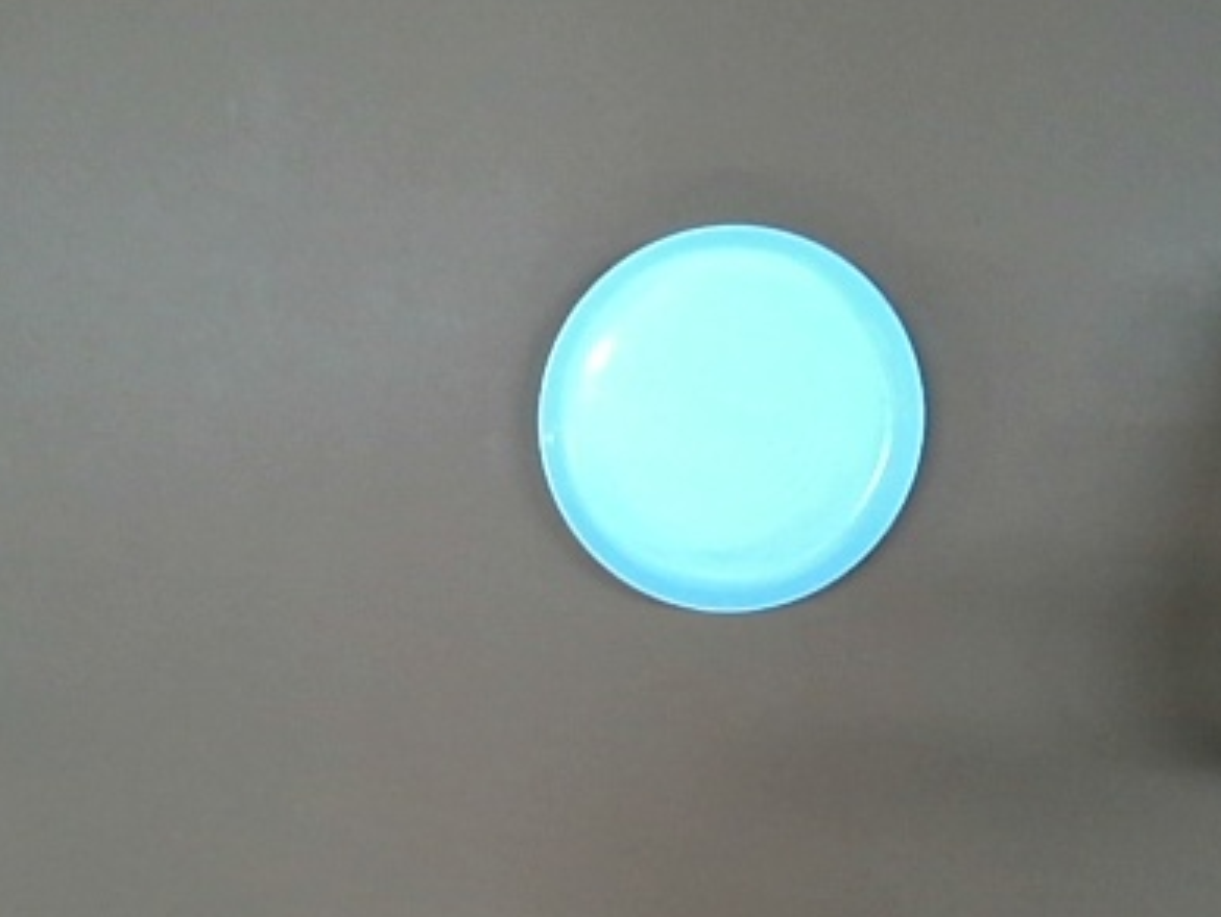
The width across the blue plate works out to 18.4 centimeters.
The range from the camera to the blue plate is 59.7 centimeters.
